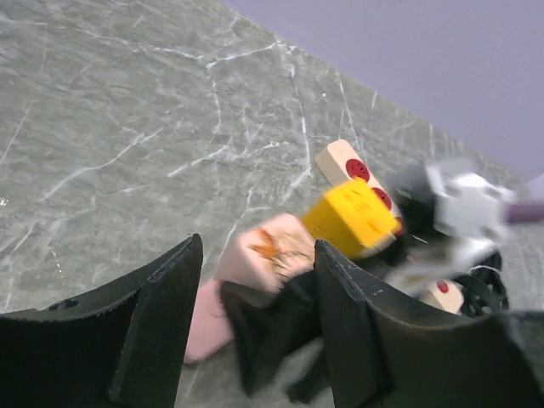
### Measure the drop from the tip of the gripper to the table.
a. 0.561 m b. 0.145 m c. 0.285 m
b. 0.145 m

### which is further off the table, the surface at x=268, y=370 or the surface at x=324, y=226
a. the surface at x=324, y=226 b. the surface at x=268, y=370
b. the surface at x=268, y=370

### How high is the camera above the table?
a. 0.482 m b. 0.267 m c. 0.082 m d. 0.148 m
b. 0.267 m

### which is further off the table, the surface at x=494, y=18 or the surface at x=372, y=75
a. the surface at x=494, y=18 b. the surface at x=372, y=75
a. the surface at x=494, y=18

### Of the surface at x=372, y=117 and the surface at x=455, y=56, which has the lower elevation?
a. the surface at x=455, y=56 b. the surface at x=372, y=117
b. the surface at x=372, y=117

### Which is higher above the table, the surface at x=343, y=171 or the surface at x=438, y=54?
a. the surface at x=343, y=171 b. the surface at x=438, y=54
b. the surface at x=438, y=54

